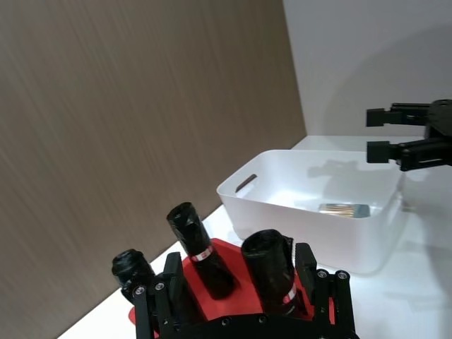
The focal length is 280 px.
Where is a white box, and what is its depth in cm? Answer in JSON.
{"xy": [278, 191], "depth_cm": 65.8}
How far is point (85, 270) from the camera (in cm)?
49.0
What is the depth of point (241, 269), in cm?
44.9
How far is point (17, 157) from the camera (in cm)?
40.9
